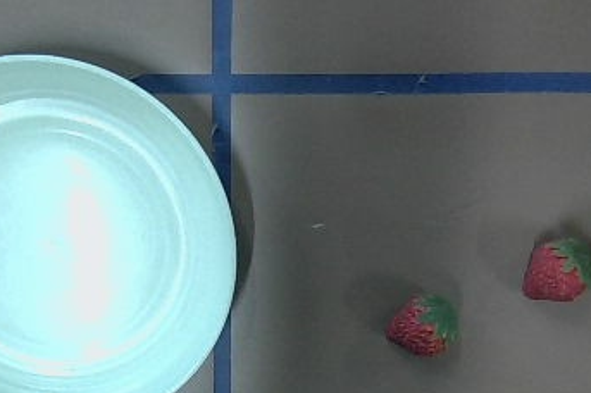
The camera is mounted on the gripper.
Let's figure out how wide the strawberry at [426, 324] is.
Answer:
29 millimetres
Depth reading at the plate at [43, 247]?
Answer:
423 millimetres
